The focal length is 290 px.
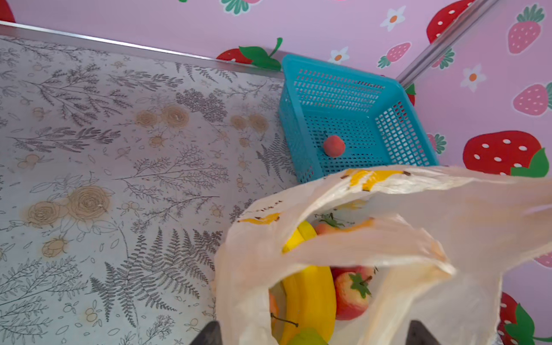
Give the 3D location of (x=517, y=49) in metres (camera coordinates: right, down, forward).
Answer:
(0.560, -0.267, 0.593)

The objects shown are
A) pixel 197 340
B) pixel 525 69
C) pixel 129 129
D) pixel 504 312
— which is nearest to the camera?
pixel 197 340

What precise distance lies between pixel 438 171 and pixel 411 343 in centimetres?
19.8

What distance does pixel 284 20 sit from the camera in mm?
573

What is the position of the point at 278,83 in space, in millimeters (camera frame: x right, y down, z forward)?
(9, -183, 640)

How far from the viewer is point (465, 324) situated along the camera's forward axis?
9.37 inches

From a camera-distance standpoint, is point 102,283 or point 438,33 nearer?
point 102,283

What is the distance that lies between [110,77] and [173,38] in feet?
0.439

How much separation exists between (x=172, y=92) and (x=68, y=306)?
316mm

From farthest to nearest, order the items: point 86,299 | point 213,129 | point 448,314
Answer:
1. point 213,129
2. point 86,299
3. point 448,314

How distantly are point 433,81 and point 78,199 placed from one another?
0.841 meters

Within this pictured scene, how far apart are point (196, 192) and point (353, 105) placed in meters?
0.429

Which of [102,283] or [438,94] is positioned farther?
[438,94]

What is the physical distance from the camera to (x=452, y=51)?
0.724m

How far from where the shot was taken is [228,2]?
51.6 centimetres

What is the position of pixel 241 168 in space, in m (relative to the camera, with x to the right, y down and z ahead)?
(-0.056, -0.006, 0.505)

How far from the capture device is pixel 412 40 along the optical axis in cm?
71.9

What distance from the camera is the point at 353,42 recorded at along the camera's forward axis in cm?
67.1

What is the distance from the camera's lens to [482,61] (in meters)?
0.660

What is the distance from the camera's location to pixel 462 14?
26.55 inches

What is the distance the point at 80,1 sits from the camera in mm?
464

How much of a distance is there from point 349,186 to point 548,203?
0.166 m
